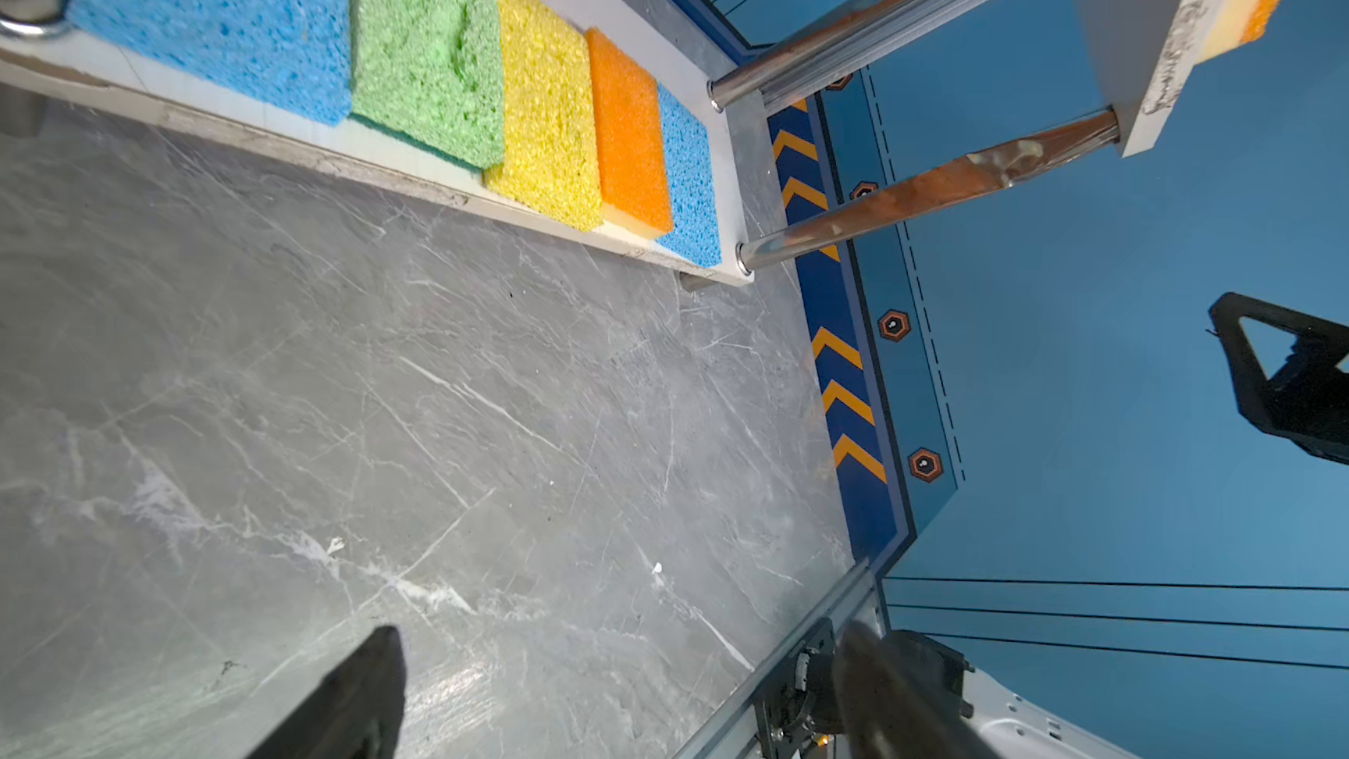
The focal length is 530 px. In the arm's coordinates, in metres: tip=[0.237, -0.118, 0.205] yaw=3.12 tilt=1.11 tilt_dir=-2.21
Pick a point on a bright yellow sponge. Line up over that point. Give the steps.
Bright yellow sponge: pixel (546, 172)
Where the gripper would land: (249, 608)
Gap right in the image ≈ 0.070 m
Gap up in the image ≈ 0.197 m
Image right, in the arm's axes = (cos(yaw), sin(yaw)) = (cos(3.12), sin(3.12)) = (-1.000, 0.022)
Image up, in the arm's axes = (-sin(yaw), cos(yaw)) = (-0.022, -1.000)
Move = gap right · image right + gap up · image up = 0.070 · (-1.000, 0.022) + 0.197 · (-0.022, -1.000) = (-0.074, -0.195) m
New position = tip + move = (0.237, -0.118) + (-0.074, -0.195) = (0.163, -0.313) m
Distance to move = √((-0.074)² + (-0.195)²) = 0.209 m
Lined up already (within 0.02 m)? 0.209 ≥ 0.02, so no
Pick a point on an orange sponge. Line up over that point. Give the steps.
Orange sponge: pixel (629, 130)
Where the gripper would land: (249, 608)
Gap right in the image ≈ 0.134 m
Gap up in the image ≈ 0.265 m
Image right, in the arm's axes = (cos(yaw), sin(yaw)) = (cos(3.12), sin(3.12)) = (-1.000, 0.022)
Image up, in the arm's axes = (-sin(yaw), cos(yaw)) = (-0.022, -1.000)
Move = gap right · image right + gap up · image up = 0.134 · (-1.000, 0.022) + 0.265 · (-0.022, -1.000) = (-0.140, -0.262) m
New position = tip + move = (0.237, -0.118) + (-0.140, -0.262) = (0.097, -0.380) m
Distance to move = √((-0.140)² + (-0.262)²) = 0.297 m
Lined up already (within 0.02 m)? 0.297 ≥ 0.02, so no
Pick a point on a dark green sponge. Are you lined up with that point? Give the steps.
Dark green sponge: pixel (426, 29)
Where the gripper would land: (249, 608)
Gap right in the image ≈ -0.005 m (measured parallel to the ground, though from here the point appears right of the landing spot)
Gap up in the image ≈ 0.223 m
Image right, in the arm's axes = (cos(yaw), sin(yaw)) = (cos(3.12), sin(3.12)) = (-1.000, 0.022)
Image up, in the arm's axes = (-sin(yaw), cos(yaw)) = (-0.022, -1.000)
Move = gap right · image right + gap up · image up = -0.005 · (-1.000, 0.022) + 0.223 · (-0.022, -1.000) = (0.000, -0.223) m
New position = tip + move = (0.237, -0.118) + (0.000, -0.223) = (0.237, -0.341) m
Distance to move = √(0.000² + (-0.223)²) = 0.223 m
Lined up (within 0.02 m)? 0.223 ≥ 0.02, so no
